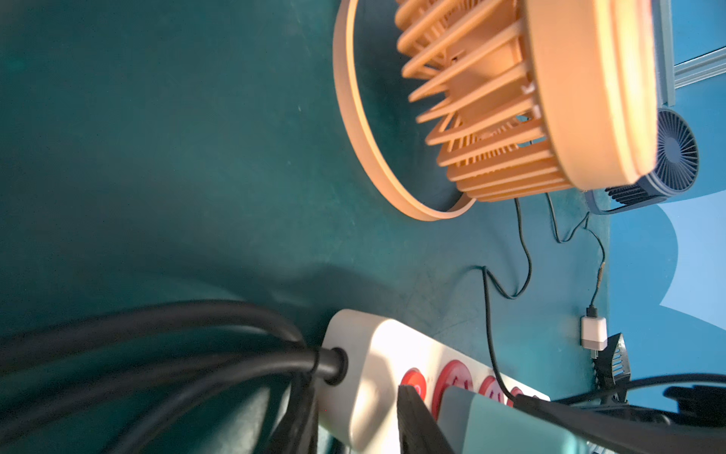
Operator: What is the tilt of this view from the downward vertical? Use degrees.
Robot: 39 deg
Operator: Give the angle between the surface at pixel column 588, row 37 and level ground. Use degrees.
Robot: 74 deg
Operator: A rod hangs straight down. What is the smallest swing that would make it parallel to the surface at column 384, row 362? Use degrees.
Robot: 89 deg
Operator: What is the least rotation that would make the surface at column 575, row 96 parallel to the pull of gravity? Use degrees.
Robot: 32 deg
